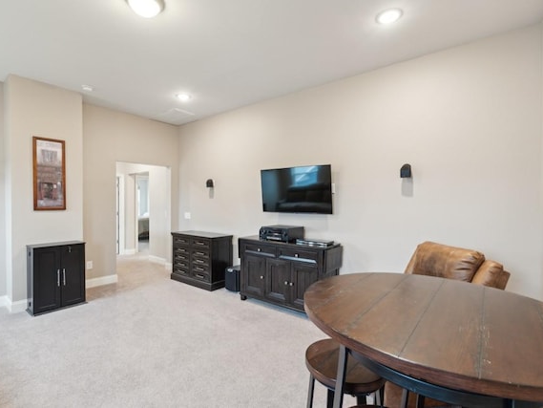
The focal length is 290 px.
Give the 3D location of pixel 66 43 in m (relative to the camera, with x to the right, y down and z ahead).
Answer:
(-2.03, -1.58, 2.78)

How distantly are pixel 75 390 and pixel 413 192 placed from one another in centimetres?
353

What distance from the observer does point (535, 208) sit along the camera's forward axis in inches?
103

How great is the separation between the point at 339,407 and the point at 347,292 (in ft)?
1.79

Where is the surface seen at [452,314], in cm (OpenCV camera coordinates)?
(81, 49, 131)

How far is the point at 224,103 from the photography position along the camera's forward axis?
4.62 meters

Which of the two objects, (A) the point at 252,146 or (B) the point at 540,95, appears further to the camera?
(A) the point at 252,146

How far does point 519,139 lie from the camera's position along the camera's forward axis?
2.66 m

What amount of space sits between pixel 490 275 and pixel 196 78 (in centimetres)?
363

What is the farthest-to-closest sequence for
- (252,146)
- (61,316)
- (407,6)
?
(252,146) > (61,316) > (407,6)

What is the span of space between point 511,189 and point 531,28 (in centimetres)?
143

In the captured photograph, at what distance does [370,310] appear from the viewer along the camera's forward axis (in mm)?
1341

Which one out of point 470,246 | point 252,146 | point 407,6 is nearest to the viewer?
point 407,6

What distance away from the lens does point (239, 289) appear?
4440 millimetres

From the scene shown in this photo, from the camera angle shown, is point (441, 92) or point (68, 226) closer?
point (441, 92)

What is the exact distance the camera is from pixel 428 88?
3.10m

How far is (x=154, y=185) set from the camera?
6.52 meters

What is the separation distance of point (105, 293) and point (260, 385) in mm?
3177

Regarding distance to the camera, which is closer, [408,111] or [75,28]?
[75,28]

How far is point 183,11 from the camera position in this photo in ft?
7.72

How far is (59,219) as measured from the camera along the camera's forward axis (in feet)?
12.8

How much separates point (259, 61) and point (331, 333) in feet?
9.76

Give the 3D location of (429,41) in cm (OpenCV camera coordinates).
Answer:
(153, -158, 284)
